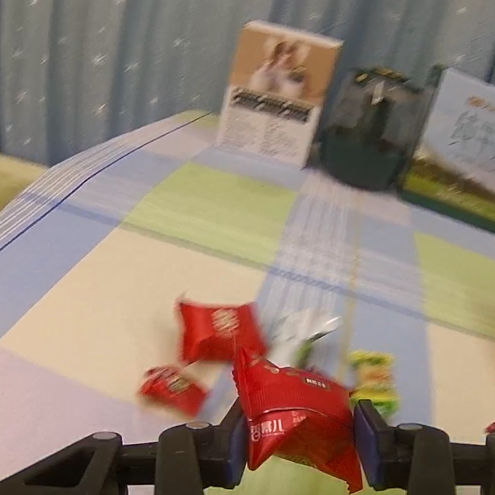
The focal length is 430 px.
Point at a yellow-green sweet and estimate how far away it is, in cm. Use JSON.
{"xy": [374, 383], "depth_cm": 28.4}
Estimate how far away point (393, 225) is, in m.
0.516
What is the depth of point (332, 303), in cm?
35.9
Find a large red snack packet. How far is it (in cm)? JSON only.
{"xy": [300, 417], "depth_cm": 13.1}
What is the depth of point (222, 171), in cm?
51.3
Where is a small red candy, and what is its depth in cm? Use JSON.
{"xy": [172, 392], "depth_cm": 23.0}
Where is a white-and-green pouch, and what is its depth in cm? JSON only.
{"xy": [306, 332], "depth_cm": 28.5}
